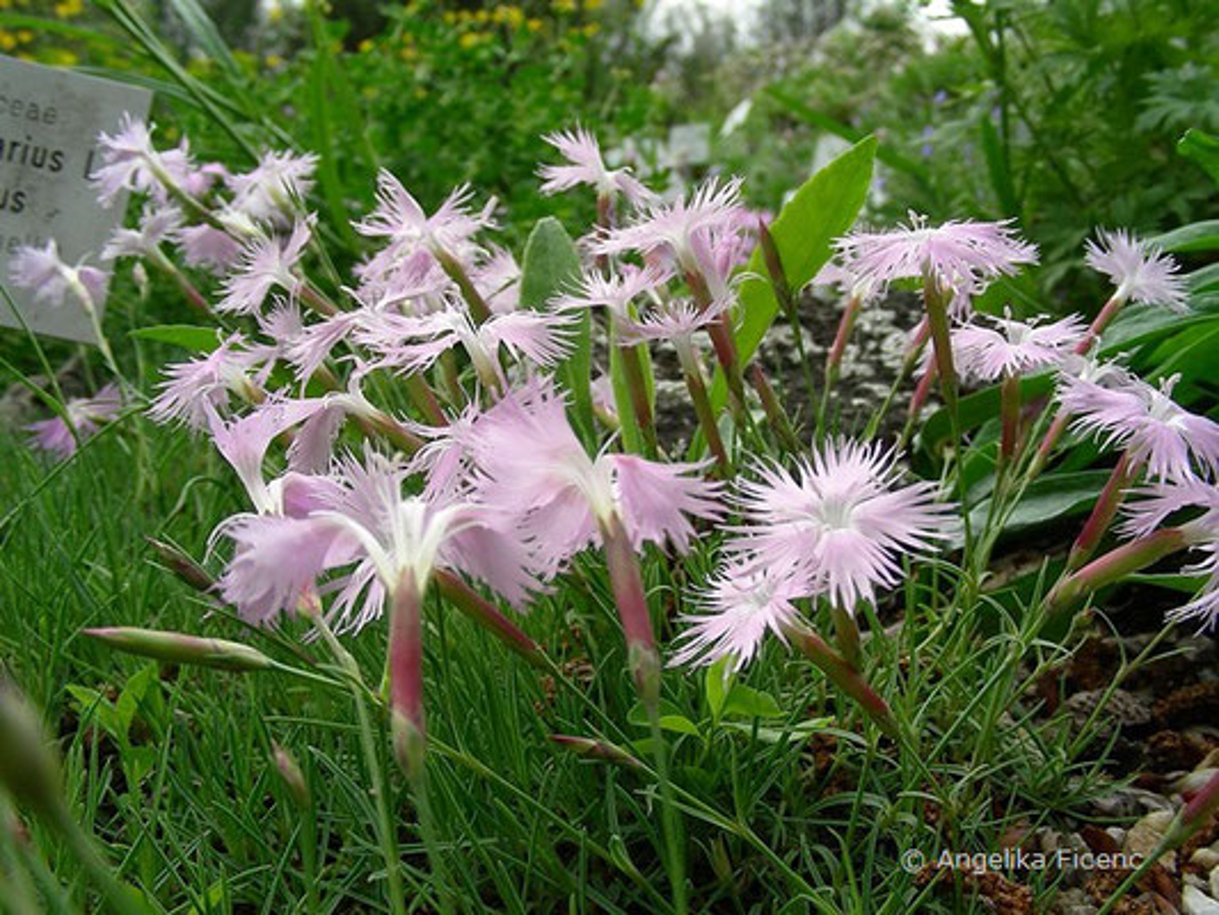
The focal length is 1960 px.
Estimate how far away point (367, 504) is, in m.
0.252
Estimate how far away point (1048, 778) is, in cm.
32.3
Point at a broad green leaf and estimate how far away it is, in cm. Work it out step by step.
Position in the image: (801, 243)
Opposite edges: (712, 403), (870, 138)
Apparent size = √((870 - 712)² + (403 - 138)²) = 309 px
True size ≈ 5.2 cm
Distance = focal length · true size / apparent size = 1960 · 5.2 / 309 = 33.0 cm
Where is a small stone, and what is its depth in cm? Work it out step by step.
Position in the image: (1130, 804)
Opposite edges: (1094, 804), (1169, 801)
Apparent size = √((1169 - 1094)² + (804 - 801)²) = 75 px
True size ≈ 1.3 cm
Distance = focal length · true size / apparent size = 1960 · 1.3 / 75 = 34.0 cm
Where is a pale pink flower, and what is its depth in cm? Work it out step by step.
Position in the image: (367, 547)
Opposite edges: (229, 563), (513, 536)
Apparent size = √((513 - 229)² + (563 - 536)²) = 285 px
True size ≈ 3.5 cm
Distance = focal length · true size / apparent size = 1960 · 3.5 / 285 = 24.1 cm
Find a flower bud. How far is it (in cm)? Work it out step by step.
Position in the image: (181, 648)
Opposite edges: (83, 632), (271, 662)
Apparent size = √((271 - 83)² + (662 - 632)²) = 190 px
True size ≈ 2.4 cm
Distance = focal length · true size / apparent size = 1960 · 2.4 / 190 = 24.8 cm
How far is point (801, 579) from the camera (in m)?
0.251
